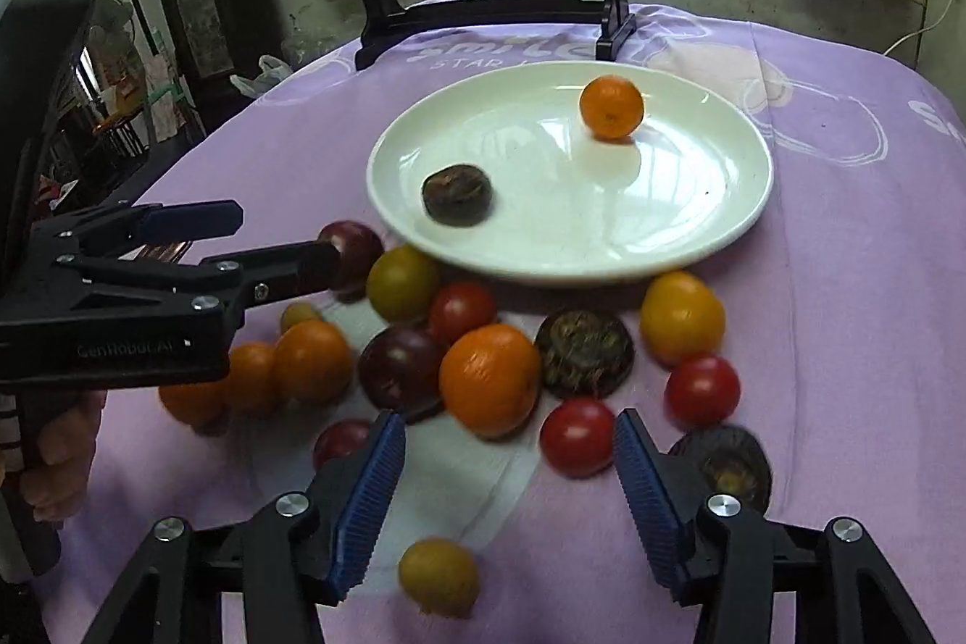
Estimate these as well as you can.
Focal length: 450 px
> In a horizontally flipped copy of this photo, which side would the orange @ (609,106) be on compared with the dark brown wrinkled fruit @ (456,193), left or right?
left
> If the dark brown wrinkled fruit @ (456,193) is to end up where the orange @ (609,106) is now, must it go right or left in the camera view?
right
